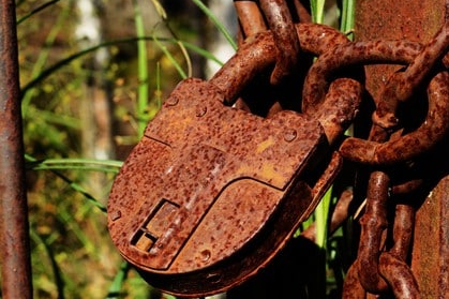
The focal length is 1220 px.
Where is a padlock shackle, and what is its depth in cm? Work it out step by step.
Location: (268, 56)
Endpoints: (211, 83), (334, 29)
Size in pixels = √((334 - 211)² + (83 - 29)²) = 134 px
True size ≈ 5.1 cm
Distance from the camera = focal length × true size / size in pixels = 1220 × 5.1 / 134 = 46.4 cm
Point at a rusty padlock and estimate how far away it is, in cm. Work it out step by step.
Location: (222, 181)
Endpoints: (138, 269), (340, 38)
Size in pixels = √((340 - 138)² + (269 - 38)²) = 307 px
True size ≈ 10.8 cm
Distance from the camera = focal length × true size / size in pixels = 1220 × 10.8 / 307 = 42.9 cm
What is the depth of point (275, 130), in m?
0.433
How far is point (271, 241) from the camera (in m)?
0.422
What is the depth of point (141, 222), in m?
0.436
